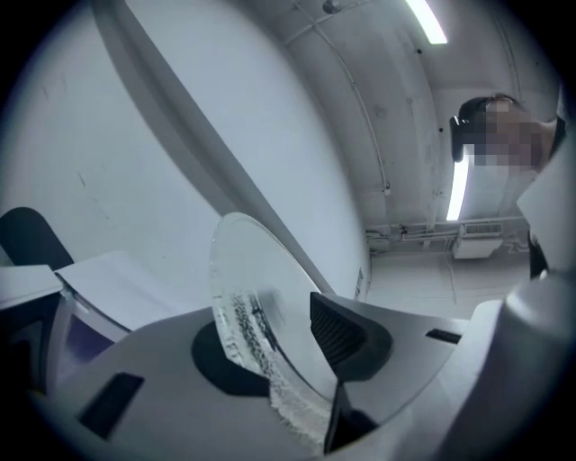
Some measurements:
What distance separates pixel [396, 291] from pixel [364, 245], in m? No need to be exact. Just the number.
1.21

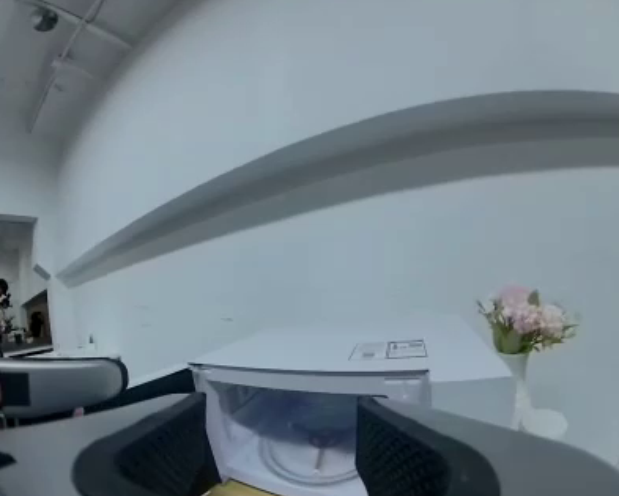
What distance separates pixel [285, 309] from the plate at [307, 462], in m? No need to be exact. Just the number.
0.52

